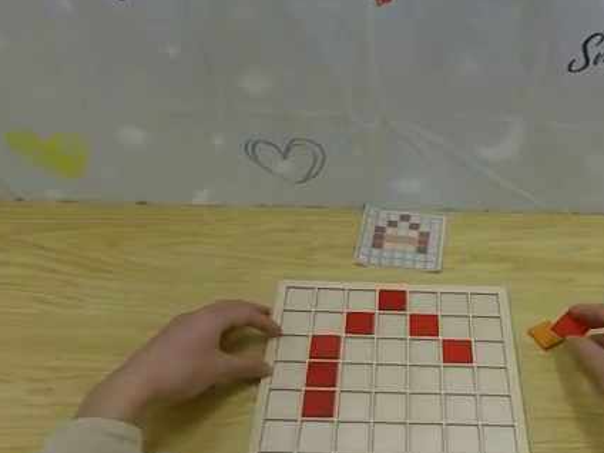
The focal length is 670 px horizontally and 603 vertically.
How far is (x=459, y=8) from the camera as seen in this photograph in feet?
1.755

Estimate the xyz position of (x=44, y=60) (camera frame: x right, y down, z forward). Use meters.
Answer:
(-0.220, -0.161, 0.625)

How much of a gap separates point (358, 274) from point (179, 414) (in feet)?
0.699

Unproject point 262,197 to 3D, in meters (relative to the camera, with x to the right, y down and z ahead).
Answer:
(-0.040, -0.034, 0.742)

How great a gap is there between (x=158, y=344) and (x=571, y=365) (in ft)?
1.148

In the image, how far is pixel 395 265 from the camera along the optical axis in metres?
0.676

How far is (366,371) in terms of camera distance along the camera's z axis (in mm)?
588

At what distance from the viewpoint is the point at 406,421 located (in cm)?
55.1

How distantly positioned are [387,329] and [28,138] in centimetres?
40.4

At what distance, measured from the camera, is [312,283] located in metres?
0.662

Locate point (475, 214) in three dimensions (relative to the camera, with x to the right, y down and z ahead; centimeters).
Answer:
(19.1, -1.4, 72.6)

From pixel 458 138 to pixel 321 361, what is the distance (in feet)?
0.875

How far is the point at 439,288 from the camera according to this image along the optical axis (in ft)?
2.118

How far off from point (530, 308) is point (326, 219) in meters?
0.237

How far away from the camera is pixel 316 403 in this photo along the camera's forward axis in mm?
569

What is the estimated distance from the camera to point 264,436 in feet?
1.815

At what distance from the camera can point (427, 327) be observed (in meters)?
0.612

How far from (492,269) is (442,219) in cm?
8.9
